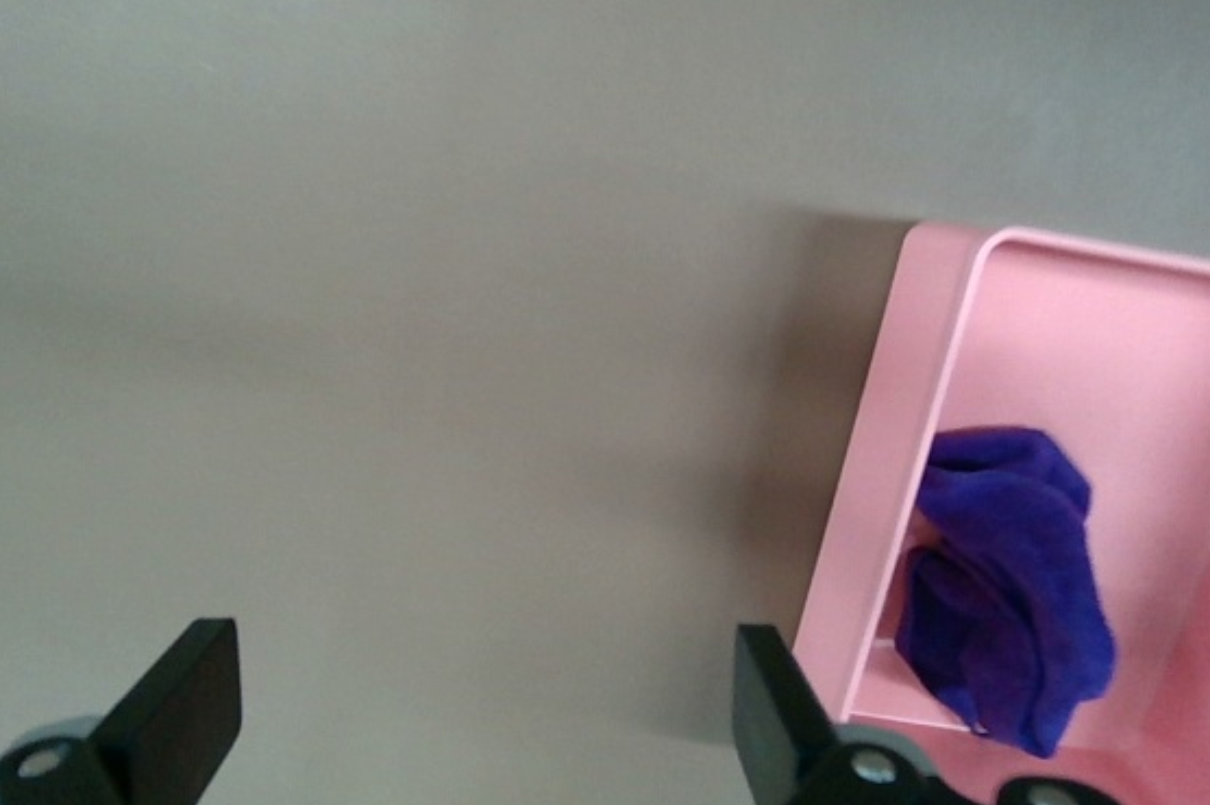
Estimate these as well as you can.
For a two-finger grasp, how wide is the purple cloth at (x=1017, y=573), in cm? 9.9 cm
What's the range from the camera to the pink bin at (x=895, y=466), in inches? 15.7 in
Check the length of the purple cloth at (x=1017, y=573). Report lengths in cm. 16.5 cm
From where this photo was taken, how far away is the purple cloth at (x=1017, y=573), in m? 0.422 m
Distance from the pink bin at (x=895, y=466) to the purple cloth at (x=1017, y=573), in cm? 9.6 cm
